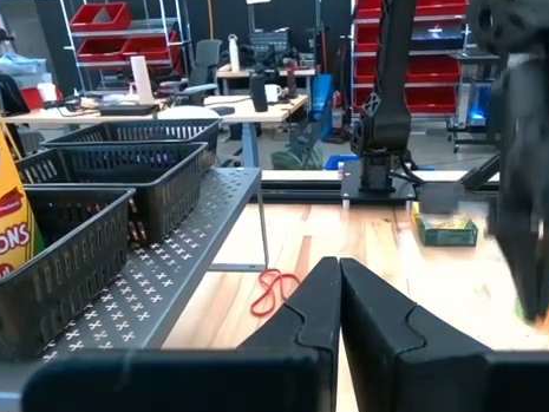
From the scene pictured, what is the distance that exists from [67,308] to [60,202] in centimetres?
8.8

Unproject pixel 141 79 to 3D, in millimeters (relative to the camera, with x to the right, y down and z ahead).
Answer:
(-739, -705, 2201)

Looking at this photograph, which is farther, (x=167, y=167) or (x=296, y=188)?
(x=296, y=188)

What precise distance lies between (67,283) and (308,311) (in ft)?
0.57

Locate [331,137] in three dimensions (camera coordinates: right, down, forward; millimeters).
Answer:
(521, -622, 3458)

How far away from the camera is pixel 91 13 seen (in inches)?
146.97

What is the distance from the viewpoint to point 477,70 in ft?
11.03

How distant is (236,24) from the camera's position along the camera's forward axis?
3607 millimetres

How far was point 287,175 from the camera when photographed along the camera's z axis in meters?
0.80

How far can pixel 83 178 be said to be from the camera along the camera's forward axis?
0.39 metres

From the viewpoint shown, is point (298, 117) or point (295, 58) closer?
point (298, 117)

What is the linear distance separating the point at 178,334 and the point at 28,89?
2386mm

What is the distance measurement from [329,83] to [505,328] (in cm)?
330.9

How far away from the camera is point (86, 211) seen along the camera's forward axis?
26.5 cm

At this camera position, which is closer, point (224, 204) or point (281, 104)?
point (224, 204)

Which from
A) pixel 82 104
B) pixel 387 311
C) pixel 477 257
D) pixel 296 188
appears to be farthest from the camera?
pixel 82 104

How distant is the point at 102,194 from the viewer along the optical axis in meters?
0.26

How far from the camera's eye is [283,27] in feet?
11.72

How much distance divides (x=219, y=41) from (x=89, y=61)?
1286mm

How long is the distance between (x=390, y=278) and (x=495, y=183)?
33.7cm

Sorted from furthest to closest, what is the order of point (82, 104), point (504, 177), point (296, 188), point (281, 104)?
point (82, 104) → point (281, 104) → point (296, 188) → point (504, 177)

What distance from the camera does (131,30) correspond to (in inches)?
144.10

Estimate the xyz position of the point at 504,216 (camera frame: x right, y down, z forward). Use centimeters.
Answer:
(17.6, 0.8, 27.7)
